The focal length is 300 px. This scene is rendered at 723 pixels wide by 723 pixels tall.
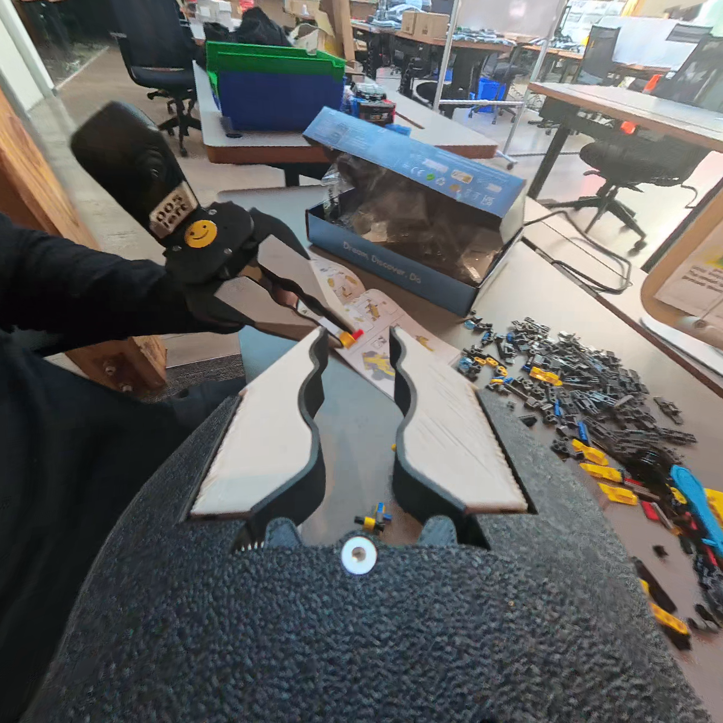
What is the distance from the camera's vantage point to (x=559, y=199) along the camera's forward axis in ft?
8.551

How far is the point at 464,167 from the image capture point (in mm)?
367

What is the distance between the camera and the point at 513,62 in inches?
150.24

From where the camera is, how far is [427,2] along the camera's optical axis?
3172 mm

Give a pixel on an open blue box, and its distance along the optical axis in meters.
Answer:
(411, 234), 0.480 meters

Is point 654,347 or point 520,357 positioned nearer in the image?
point 520,357

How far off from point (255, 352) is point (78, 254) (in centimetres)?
20.0

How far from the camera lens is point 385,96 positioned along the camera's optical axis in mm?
842

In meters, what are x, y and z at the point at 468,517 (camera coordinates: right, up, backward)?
(0.022, -0.032, -0.062)

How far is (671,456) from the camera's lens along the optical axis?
0.332 m

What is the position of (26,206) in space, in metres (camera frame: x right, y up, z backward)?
(-0.698, 0.324, -0.633)

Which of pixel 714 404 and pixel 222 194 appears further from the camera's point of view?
pixel 222 194

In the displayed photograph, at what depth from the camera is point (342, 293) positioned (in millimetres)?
460

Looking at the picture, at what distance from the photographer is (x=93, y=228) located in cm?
180.0

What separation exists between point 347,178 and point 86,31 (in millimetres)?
7690

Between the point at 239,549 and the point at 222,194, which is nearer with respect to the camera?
the point at 239,549

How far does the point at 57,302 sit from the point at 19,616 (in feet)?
0.884

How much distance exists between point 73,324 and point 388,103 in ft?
2.919

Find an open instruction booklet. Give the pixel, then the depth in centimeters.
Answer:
(371, 313), 43.3 centimeters
